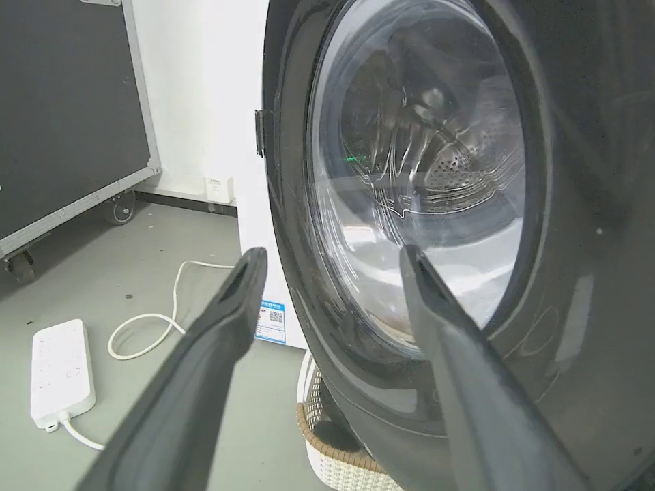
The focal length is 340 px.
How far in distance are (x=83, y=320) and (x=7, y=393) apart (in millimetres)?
200

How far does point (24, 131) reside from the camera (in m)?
0.764

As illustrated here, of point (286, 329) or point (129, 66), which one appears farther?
point (129, 66)

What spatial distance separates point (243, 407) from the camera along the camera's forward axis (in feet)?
2.030

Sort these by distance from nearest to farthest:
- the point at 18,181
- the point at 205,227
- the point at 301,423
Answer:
the point at 301,423, the point at 18,181, the point at 205,227

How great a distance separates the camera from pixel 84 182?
960mm

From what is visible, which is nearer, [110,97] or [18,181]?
[18,181]

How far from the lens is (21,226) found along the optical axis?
80.6 centimetres

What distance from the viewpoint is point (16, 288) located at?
894 mm

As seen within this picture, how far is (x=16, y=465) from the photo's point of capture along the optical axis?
52.6cm

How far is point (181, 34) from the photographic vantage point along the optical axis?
3.217 feet

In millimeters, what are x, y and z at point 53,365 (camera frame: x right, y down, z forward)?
(-536, 235, 660)

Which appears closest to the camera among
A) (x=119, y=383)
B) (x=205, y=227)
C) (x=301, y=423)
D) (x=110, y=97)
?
(x=301, y=423)

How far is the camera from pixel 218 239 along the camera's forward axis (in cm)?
112.7

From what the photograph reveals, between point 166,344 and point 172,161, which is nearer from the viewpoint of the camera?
point 166,344

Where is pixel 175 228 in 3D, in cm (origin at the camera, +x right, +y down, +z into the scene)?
(-53.4, -6.0, 119.0)

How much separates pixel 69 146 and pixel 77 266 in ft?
1.124

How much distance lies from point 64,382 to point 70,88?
0.716 m

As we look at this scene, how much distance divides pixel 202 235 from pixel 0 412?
66.1 cm

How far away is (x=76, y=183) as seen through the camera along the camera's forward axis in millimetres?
936

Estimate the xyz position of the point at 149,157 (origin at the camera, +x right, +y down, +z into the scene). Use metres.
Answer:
(-0.627, -0.309, 1.189)

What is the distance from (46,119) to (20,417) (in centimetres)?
66.4

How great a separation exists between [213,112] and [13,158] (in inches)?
21.03
